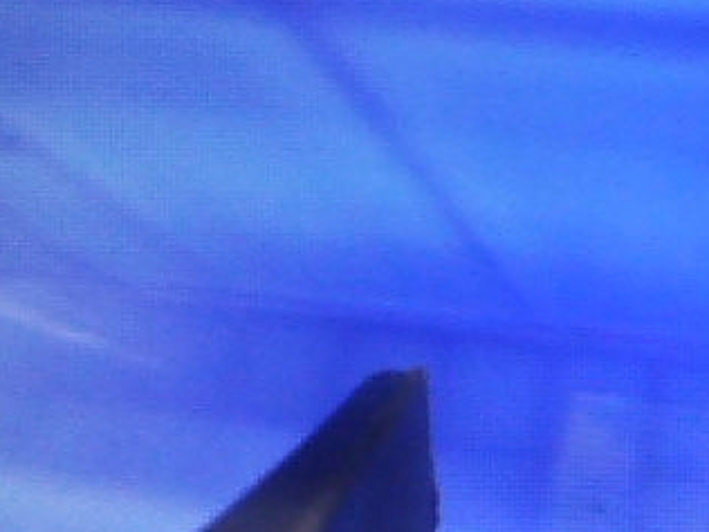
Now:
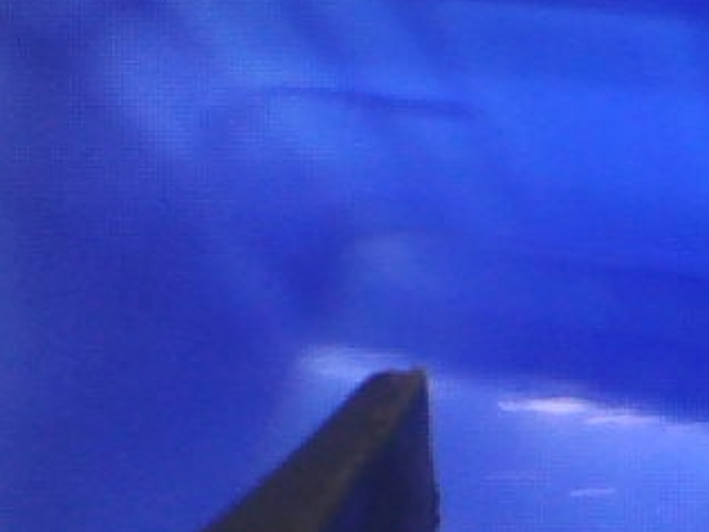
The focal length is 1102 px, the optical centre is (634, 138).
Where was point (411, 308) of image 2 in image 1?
[38, 389]
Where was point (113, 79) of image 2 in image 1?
out of view
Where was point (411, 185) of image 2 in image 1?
[1, 226]
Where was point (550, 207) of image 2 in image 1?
[207, 254]
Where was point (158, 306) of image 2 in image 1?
out of view
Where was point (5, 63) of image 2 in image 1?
out of view
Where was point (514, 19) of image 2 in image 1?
out of view
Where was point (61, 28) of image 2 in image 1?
out of view
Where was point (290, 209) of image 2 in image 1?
out of view
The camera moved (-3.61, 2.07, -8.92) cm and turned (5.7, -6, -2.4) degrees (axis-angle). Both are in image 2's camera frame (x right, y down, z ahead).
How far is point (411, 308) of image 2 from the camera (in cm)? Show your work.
Same point in image 1: (38, 389)
Lens distortion: small
Without the rotation = (38, 389) rotated by (-5.7, 6, 2.4) degrees = (155, 469)
Disparity in x = 155 - 411 = -256 px
Pixels from centre = 155 - 634 = -479 px
Depth = (focal length * move right - pixels from centre * move ahead) / disparity = (1102 * (-3.61) - (-479) * (-8.92)) / (-256) = (-3978.22 - 4272.68) / (-256) = -8250.9 / (-256) = 32.2 cm
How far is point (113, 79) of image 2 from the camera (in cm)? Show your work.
Same point in image 1: out of view, so can't triangulate
Estimated depth: about 24.4 cm
